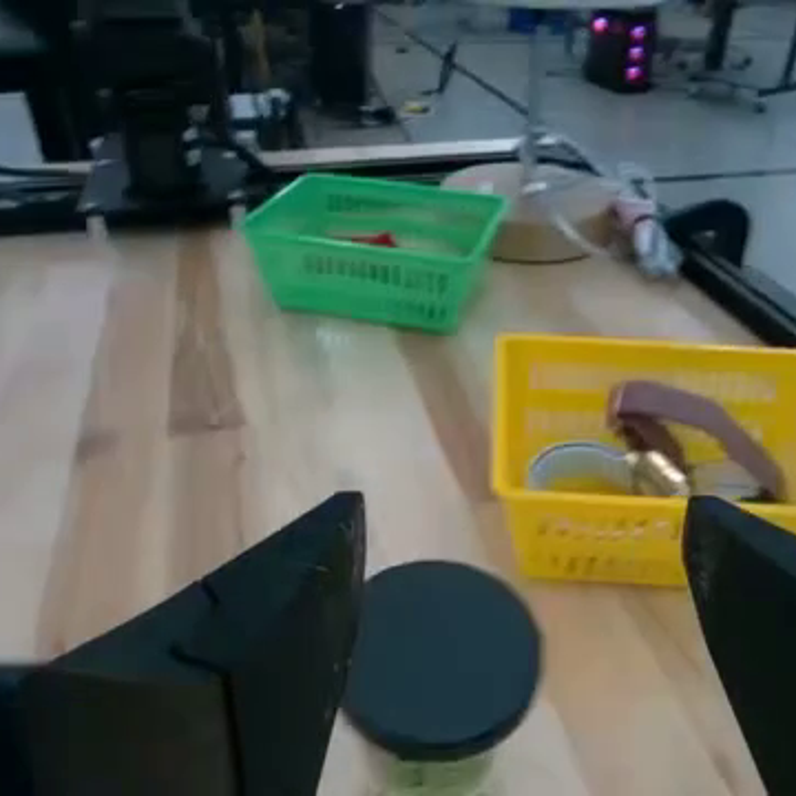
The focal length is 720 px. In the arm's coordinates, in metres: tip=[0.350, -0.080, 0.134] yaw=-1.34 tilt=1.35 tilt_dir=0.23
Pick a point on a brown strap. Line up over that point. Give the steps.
Brown strap: at (646, 401)
Where the gripper would land: (505, 725)
Offset right in the picture ≈ 0.071 m
Offset up in the picture ≈ 0.175 m
Picture right, in the arm's axes = (cos(yaw), sin(yaw)) = (cos(-1.34), sin(-1.34)) = (0.229, -0.973)
Picture up, in the arm's axes = (-sin(yaw), cos(yaw)) = (0.973, 0.229)
Move = offset right × picture right + offset up × picture up = 0.071 × (0.229, -0.973) + 0.175 × (0.973, 0.229) = (0.187, -0.029) m
Goal = tip + move = (0.350, -0.080) + (0.187, -0.029) = (0.537, -0.109) m
Length of the move = √(0.187² + (-0.029)²) = 0.189 m
Lined up already (within 0.02 m)? 0.189 ≥ 0.02, so no
